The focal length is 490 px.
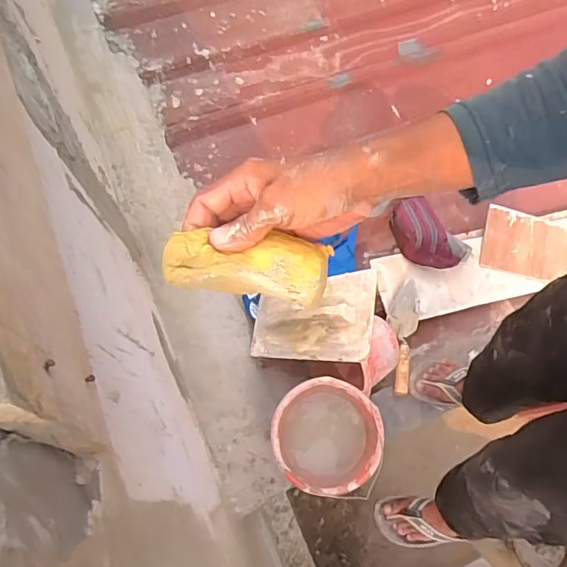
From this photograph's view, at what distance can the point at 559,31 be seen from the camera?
5.608 ft

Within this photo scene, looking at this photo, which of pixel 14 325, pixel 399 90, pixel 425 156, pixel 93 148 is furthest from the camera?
pixel 399 90

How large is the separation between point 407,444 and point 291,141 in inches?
53.37

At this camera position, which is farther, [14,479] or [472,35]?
[472,35]

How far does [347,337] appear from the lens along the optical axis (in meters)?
1.12

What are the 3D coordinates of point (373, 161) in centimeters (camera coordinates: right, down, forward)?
(6.3, -8.5, 34.2)

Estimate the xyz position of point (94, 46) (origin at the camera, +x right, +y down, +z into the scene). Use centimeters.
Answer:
(-57.6, -72.5, 149.8)

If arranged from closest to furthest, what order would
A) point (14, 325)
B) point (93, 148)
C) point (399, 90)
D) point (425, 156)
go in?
point (14, 325) < point (425, 156) < point (93, 148) < point (399, 90)

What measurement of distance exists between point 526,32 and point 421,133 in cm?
172.2

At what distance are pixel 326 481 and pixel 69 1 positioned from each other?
157.6 cm

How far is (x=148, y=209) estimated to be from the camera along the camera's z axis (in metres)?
1.32

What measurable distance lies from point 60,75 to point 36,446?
1273 millimetres

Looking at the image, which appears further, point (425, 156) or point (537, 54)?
point (537, 54)

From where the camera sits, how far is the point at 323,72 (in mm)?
1634

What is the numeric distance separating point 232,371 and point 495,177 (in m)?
0.94

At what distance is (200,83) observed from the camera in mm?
1574

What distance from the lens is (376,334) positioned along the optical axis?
1194mm

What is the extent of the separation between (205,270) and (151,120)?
1266 mm

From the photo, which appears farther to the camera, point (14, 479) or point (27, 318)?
point (27, 318)

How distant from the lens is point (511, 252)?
1.41 meters

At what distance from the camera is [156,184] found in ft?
4.50

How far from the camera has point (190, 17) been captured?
1.64 metres

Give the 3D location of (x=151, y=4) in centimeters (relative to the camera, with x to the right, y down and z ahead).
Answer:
(-44.5, -94.0, 165.0)
